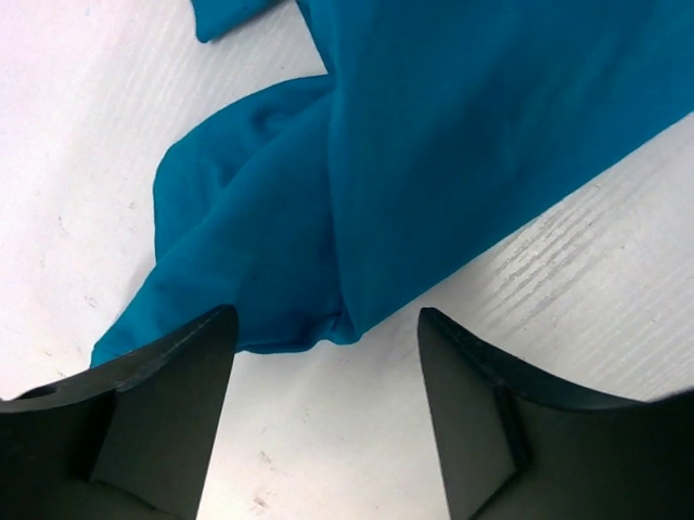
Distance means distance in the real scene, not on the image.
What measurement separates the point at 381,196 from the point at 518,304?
0.068 m

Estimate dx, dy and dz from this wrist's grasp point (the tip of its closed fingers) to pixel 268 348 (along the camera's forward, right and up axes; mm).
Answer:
(21, -24, -16)

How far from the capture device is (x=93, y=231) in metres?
0.184

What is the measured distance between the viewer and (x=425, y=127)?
0.131m

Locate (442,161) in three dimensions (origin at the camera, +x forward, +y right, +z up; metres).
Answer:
(0.137, 0.032, 0.034)

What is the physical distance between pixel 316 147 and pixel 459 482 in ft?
0.331

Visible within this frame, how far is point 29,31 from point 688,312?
0.869 ft

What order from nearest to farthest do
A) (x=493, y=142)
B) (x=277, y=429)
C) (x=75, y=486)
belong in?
(x=75, y=486)
(x=493, y=142)
(x=277, y=429)

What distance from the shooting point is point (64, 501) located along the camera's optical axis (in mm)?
62

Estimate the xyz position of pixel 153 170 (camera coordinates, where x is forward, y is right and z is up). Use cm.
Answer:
(16.9, -7.6, 3.9)

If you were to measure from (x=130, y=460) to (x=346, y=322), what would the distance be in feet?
0.320

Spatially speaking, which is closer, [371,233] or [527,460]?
[527,460]

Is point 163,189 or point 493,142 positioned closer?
point 493,142

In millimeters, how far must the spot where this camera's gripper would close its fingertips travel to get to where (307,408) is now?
64

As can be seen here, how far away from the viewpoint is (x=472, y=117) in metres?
0.131

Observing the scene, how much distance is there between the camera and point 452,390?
10.7cm

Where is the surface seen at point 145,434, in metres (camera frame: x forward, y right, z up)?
(0.081, -0.038, -0.033)

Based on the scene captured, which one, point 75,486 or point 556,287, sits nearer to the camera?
point 75,486

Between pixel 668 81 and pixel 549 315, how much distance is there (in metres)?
0.082

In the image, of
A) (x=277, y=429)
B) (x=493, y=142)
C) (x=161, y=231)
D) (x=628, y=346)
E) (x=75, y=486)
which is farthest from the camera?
(x=277, y=429)

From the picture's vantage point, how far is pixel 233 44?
0.486 ft

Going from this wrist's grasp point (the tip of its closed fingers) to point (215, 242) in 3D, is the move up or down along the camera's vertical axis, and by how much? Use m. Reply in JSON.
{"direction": "up", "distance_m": 0.025}

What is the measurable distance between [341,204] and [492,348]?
2.51 inches

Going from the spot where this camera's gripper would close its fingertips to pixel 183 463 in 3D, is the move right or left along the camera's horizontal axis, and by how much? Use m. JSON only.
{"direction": "left", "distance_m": 0.033}

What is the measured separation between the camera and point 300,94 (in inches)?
5.66

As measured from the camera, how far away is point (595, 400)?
0.068 meters

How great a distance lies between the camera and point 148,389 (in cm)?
8.2
